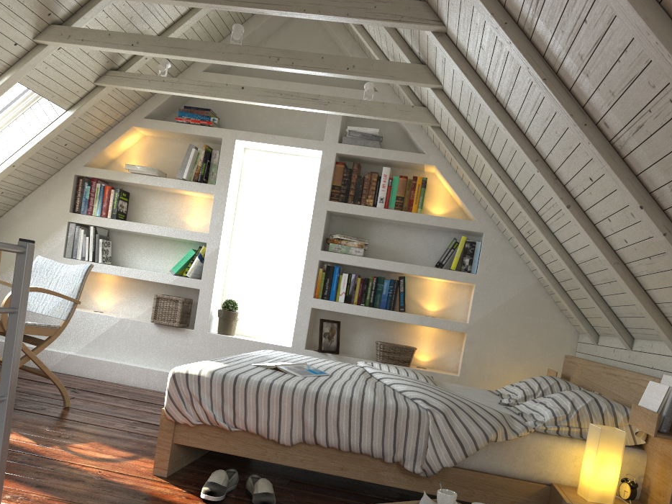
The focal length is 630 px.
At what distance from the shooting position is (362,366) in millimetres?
3344

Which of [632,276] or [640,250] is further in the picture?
[632,276]

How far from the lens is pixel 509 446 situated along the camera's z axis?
224 cm

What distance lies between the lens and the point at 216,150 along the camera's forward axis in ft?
14.7

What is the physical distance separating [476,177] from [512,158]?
857 millimetres

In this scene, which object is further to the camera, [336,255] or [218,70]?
[218,70]

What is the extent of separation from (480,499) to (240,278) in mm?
2784

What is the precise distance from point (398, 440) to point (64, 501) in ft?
3.81

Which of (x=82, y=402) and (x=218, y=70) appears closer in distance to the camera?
(x=82, y=402)

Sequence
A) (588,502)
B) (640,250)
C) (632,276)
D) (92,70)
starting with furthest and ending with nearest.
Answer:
(92,70)
(632,276)
(640,250)
(588,502)

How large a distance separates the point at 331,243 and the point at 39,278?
1.80 metres

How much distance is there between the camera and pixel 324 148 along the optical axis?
14.2 ft

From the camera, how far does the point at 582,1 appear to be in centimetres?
153

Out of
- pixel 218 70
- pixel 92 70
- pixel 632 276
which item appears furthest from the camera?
pixel 218 70

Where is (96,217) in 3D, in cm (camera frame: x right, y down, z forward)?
(-169, -24, 453)

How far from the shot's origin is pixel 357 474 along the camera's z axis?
7.60 feet

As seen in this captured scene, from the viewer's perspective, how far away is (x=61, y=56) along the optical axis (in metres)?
3.68

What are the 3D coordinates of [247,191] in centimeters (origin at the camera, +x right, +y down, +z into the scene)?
(-64, -43, 464)

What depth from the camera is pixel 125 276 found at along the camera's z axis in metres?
4.45

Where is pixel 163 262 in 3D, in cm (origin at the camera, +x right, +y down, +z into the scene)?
(-125, 8, 463)

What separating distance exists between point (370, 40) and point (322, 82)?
791mm

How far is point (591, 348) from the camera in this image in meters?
3.60

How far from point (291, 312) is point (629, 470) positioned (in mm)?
2784
